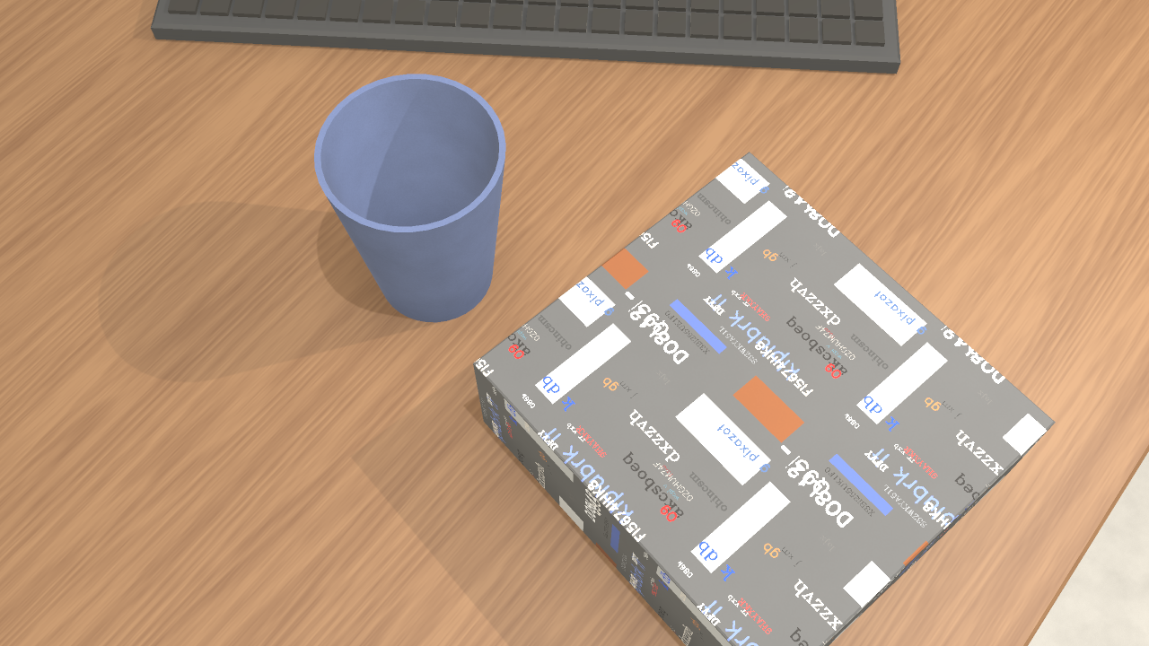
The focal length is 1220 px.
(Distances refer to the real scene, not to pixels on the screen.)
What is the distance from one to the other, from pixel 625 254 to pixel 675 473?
110mm

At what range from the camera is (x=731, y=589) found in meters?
0.50

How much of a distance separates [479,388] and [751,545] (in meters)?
0.15

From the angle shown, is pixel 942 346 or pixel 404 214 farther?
pixel 404 214

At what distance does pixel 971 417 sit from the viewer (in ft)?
1.75

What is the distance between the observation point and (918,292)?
0.64m

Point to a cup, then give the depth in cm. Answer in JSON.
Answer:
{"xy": [416, 179], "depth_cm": 62.4}

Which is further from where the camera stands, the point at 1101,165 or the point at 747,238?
the point at 1101,165

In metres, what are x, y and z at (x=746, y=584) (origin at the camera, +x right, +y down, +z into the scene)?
(0.071, 0.108, 0.500)

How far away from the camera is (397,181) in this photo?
2.034ft

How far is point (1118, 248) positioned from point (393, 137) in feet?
1.27

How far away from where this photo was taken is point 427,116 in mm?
586

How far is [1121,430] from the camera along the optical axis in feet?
1.99

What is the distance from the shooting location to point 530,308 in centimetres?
63.8

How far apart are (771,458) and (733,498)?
25 millimetres

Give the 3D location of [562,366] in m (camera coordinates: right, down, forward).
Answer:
(-0.005, 0.020, 0.545)

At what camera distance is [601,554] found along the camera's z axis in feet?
1.90

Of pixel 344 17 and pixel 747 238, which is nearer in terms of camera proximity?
pixel 747 238
